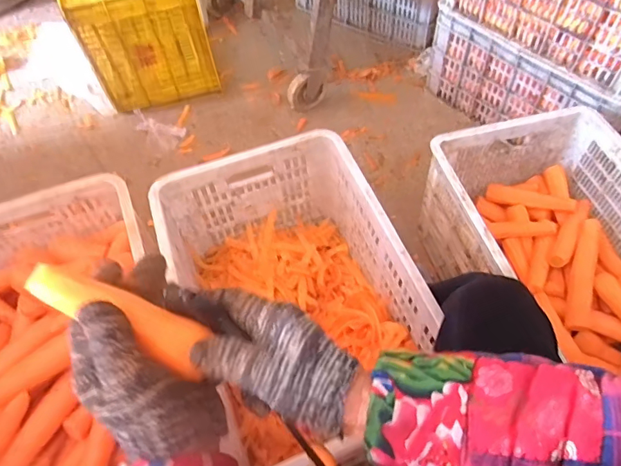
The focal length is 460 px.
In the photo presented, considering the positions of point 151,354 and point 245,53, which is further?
point 245,53

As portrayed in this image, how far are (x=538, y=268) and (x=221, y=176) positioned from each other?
637 millimetres

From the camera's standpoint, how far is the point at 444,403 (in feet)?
0.950

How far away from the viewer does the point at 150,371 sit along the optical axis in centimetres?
29.6

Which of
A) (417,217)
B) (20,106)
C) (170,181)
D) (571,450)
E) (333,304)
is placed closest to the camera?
(571,450)

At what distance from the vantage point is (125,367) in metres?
0.288

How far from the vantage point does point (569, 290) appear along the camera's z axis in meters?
0.861

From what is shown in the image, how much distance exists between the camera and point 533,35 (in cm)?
96.7

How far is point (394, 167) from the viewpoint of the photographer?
1.188 m

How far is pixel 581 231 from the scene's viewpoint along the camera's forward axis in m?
0.878

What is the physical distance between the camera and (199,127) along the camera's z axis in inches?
52.39

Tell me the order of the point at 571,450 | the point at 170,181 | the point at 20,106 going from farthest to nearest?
1. the point at 20,106
2. the point at 170,181
3. the point at 571,450

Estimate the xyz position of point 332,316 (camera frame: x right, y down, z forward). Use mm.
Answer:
(45, 159, 902)

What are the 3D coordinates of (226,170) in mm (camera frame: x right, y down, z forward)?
(-153, -118, 871)

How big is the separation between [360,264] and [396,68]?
0.702 metres

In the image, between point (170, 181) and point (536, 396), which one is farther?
point (170, 181)

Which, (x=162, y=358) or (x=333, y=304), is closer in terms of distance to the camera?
(x=162, y=358)

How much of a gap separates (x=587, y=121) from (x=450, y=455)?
32.43 inches

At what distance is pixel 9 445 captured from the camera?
689 mm

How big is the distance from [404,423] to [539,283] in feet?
2.291

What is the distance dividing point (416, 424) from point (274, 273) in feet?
2.134

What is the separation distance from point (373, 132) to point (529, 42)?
44.6cm

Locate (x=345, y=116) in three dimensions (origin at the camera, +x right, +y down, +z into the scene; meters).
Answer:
(0.104, -0.332, 1.295)
